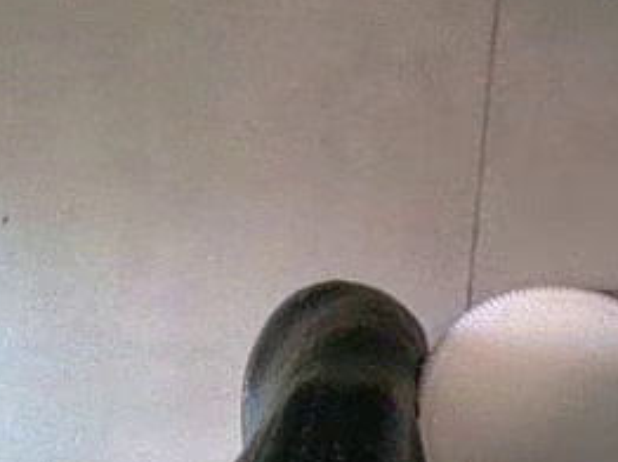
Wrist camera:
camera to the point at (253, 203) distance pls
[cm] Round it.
around 68 centimetres

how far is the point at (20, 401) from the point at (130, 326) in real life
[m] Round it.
around 0.10 metres

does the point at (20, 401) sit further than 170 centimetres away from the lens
nope

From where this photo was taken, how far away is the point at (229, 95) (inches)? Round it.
around 27 inches

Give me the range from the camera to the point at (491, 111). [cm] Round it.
around 63 centimetres

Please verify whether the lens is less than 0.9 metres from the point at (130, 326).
yep

